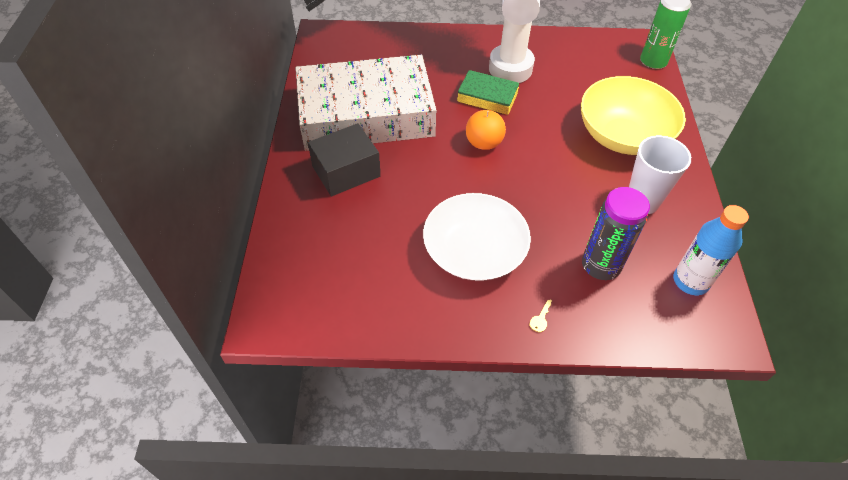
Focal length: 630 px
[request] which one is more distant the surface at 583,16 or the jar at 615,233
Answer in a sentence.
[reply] That would be the surface at 583,16.
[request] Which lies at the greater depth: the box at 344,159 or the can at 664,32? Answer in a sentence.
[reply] The can sits farther back.
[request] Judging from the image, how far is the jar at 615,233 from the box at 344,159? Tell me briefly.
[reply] 42.3 centimeters or so.
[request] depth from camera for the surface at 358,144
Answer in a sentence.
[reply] It's 99.8 centimeters away.
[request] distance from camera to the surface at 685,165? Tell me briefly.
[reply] Close to 92.5 centimeters.
